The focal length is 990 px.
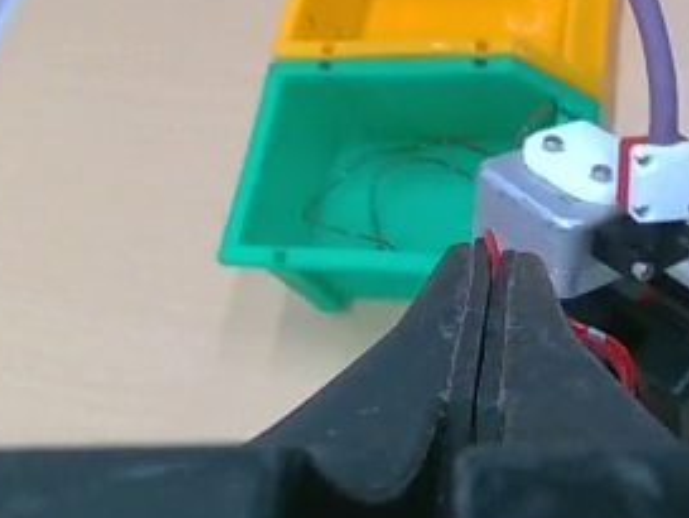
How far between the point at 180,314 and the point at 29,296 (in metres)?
0.11

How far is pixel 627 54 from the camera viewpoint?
56.5cm

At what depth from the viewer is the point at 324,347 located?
1.868ft

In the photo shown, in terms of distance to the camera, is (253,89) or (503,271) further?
(253,89)

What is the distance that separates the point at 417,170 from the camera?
58.4cm

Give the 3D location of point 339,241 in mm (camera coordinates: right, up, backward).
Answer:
(-1, 11, -583)

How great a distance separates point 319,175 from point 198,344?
0.390 ft

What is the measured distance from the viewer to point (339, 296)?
55.8 centimetres

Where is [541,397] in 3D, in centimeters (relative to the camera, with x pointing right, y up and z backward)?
(1.7, -1.2, -8.7)

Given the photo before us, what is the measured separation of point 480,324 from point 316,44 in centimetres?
45.9

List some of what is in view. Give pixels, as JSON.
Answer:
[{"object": "thin dark wire", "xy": [374, 203]}]

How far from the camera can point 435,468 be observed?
0.07 metres

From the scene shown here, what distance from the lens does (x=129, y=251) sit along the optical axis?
64.4 centimetres

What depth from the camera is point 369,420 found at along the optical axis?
8.5 centimetres

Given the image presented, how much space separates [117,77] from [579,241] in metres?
0.51

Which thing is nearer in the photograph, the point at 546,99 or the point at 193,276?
the point at 546,99

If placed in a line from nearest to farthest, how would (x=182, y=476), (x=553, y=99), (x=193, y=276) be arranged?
(x=182, y=476), (x=553, y=99), (x=193, y=276)

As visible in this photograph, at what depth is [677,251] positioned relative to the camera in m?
0.25
